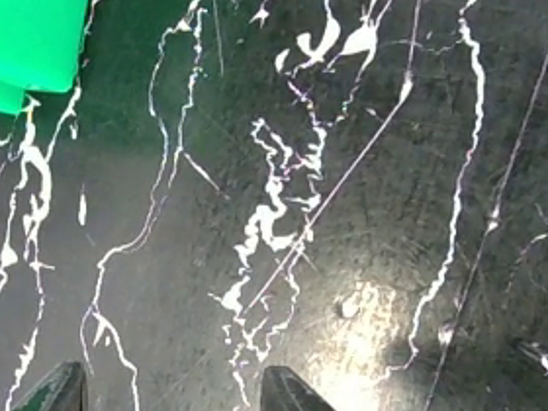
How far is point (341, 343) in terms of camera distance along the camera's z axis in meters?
0.212

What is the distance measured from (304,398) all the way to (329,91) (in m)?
0.121

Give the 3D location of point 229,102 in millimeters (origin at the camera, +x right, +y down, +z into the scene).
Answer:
(-14, -31, 238)

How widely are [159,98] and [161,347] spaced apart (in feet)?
0.263

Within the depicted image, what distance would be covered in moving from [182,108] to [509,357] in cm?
12.2

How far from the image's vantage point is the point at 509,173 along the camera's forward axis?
19.8 cm

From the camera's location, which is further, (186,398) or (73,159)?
(73,159)

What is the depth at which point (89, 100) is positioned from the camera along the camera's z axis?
0.265 metres

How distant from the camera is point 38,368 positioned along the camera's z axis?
0.863 feet

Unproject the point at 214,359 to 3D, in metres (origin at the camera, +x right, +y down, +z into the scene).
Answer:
(-0.018, 0.047, 0.230)

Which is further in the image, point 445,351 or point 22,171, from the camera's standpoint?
point 22,171

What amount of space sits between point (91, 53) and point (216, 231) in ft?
0.270

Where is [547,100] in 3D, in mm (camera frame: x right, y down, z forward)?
(65, -25, 196)

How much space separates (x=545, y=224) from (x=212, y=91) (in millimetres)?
105

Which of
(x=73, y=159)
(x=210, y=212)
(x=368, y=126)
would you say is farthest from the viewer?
(x=73, y=159)

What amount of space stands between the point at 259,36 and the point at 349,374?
0.103 m

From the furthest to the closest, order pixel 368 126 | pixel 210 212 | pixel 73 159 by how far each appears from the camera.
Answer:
pixel 73 159, pixel 210 212, pixel 368 126

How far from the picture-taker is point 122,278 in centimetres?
25.0

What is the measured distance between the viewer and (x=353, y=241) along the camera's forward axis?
214 mm

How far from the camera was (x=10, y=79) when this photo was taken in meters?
0.248

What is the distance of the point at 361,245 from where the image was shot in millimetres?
213

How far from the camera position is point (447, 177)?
0.672 ft

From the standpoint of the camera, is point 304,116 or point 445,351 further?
point 304,116
